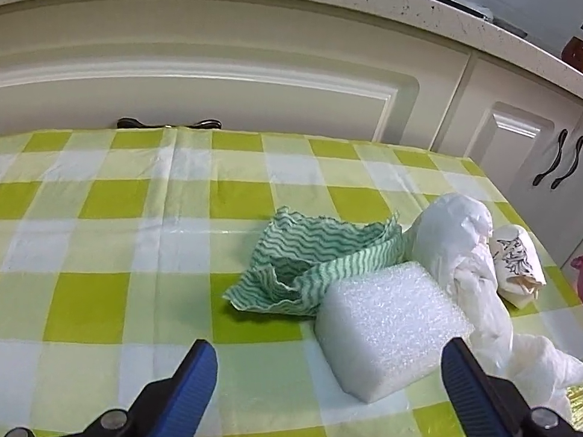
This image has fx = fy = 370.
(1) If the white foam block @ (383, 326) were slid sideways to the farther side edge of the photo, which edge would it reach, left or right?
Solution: Left
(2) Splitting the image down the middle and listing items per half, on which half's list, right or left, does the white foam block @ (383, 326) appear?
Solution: Right
